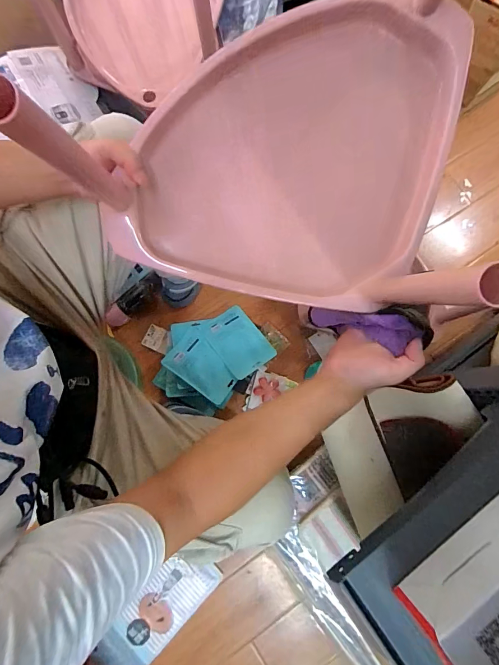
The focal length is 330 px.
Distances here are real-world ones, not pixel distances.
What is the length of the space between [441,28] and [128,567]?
0.656 m

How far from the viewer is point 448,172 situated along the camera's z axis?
1.052 m

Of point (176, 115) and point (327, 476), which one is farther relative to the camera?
point (327, 476)

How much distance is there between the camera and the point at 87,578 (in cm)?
24.3

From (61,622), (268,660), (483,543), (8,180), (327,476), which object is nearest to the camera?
(61,622)

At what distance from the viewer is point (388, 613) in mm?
370

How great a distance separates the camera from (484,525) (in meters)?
0.368

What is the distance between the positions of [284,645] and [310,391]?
754mm

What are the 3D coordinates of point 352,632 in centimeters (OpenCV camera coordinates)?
(19.6, 56.9, 63.5)

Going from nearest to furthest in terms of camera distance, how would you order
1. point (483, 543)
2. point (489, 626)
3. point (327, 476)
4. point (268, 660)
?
point (489, 626) < point (483, 543) < point (327, 476) < point (268, 660)

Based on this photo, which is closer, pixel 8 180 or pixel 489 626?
pixel 489 626

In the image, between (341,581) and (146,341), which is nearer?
(341,581)

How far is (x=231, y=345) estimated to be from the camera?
34.47 inches

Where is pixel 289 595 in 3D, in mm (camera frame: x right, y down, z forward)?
(95, 631, 801)

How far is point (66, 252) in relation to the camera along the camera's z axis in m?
0.504

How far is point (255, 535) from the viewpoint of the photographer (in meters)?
0.413

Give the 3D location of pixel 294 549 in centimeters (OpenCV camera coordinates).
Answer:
(8.8, 43.0, 66.2)

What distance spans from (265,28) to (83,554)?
56.0cm

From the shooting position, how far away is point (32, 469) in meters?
0.308

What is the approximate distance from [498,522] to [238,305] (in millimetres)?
690

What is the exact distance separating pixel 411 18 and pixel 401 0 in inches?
0.84

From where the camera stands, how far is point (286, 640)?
2.581 ft

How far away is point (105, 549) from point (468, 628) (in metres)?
0.319
